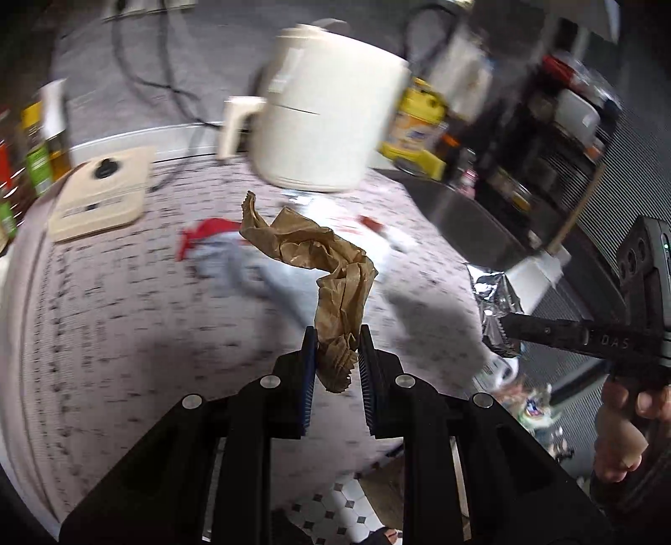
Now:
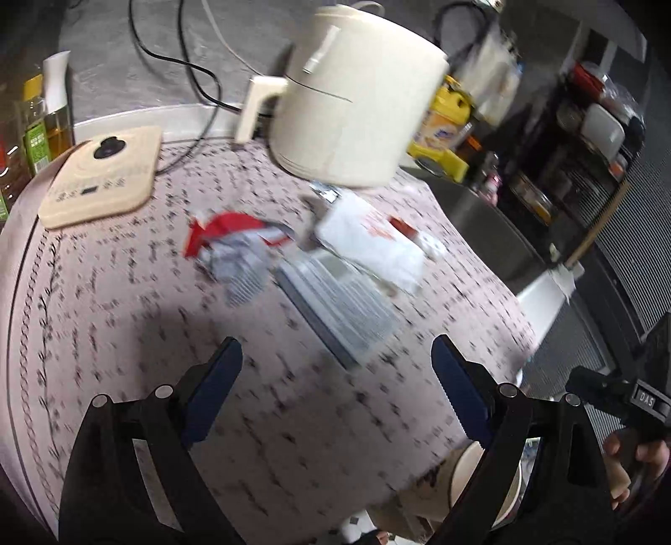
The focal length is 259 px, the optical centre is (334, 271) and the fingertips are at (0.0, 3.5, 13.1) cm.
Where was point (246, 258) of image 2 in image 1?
[227, 258]
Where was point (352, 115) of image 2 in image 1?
[320, 127]
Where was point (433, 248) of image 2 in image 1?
[403, 242]
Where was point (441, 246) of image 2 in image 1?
[412, 240]
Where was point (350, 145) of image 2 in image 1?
[321, 154]
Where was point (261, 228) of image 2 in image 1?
[239, 231]
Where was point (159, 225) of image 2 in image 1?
[154, 235]
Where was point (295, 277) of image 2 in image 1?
[270, 271]
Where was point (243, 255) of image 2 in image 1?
[225, 255]
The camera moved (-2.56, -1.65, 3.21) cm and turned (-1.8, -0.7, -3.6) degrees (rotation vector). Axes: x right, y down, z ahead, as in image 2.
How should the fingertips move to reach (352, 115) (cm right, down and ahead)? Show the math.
In image 1: (320, 127)
Lens distortion: too large to triangulate
Depth ~ 27.4 cm
Right of the camera ~ 2.2 cm
Down from the camera ~ -18.9 cm
Offset = (right, down, depth) - fingertips = (2.2, -18.9, 27.4) - (0.0, 3.5, 13.1) = (2.2, -22.4, 14.3) cm
Is that point where the fingertips would close? no
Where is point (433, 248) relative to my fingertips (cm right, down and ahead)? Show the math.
In image 1: (403, 242)
Lens distortion: too large to triangulate
Depth ~ 31.5 cm
Right of the camera ~ 12.8 cm
Down from the camera ~ -2.9 cm
Offset = (right, down, depth) - fingertips = (12.8, -2.9, 31.5) - (0.0, 3.5, 13.1) = (12.8, -6.4, 18.4) cm
Is that point where the fingertips would close? no
